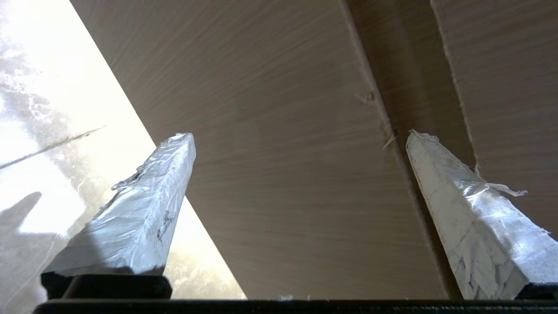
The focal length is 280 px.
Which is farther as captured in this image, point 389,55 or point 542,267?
point 389,55

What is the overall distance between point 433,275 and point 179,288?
446 millimetres

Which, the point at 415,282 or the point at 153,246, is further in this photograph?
the point at 415,282

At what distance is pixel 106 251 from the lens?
0.211 ft

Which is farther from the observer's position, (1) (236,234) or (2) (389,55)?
(1) (236,234)

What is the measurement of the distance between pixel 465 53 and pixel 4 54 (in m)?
0.521

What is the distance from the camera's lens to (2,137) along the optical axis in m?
0.357

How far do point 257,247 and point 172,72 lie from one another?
0.580ft

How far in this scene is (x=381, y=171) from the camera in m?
0.154

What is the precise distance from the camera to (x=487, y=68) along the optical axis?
0.104 m

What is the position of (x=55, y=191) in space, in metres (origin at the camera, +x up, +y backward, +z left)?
(-0.047, -0.385, 0.315)

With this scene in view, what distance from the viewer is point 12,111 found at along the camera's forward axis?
1.201ft

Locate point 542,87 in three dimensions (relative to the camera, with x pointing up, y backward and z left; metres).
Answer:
(0.024, -0.097, -0.091)

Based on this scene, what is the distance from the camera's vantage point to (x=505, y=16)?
0.093 meters

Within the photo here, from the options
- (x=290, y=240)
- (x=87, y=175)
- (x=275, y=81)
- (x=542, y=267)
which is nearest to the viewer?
(x=542, y=267)

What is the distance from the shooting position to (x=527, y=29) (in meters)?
0.092

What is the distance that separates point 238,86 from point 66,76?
1.243ft

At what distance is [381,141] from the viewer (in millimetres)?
146

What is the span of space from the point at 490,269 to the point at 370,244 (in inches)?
4.71

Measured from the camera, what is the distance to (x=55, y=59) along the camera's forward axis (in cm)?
40.6

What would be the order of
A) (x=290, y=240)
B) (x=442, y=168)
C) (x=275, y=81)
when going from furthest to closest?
(x=290, y=240) > (x=275, y=81) > (x=442, y=168)

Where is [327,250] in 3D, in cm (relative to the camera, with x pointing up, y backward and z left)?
(-7.2, -21.5, -3.5)

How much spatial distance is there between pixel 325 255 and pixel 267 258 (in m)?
0.078
